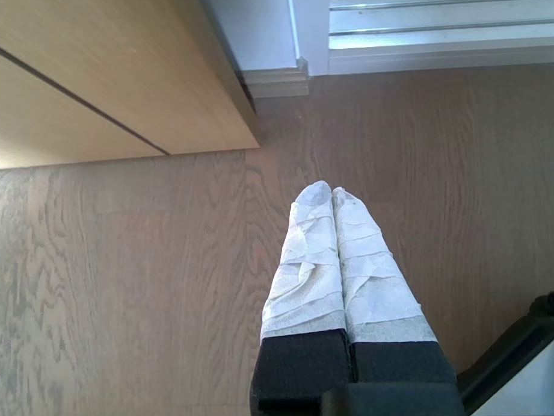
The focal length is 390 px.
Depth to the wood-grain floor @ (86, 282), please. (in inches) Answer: 26.3 inches
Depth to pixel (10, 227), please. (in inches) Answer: 27.1 inches
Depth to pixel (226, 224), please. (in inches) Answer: 26.0 inches
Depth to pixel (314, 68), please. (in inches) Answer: 25.4 inches
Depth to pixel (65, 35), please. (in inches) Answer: 12.3 inches
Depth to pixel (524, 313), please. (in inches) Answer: 23.6 inches
